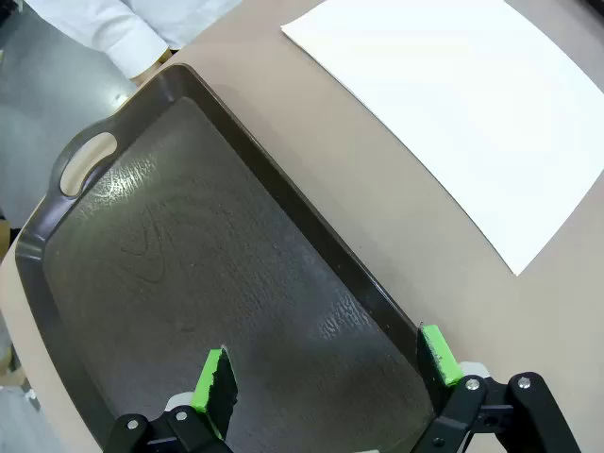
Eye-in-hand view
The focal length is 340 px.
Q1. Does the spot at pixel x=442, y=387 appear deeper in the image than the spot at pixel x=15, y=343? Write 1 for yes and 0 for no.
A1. 0

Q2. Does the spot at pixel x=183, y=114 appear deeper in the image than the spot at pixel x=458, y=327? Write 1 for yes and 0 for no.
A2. 1

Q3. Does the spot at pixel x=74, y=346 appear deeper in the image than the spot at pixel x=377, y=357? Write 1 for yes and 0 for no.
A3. 1

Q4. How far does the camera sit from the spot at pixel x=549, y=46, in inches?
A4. 9.3

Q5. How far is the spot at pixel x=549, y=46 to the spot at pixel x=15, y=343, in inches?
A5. 26.7

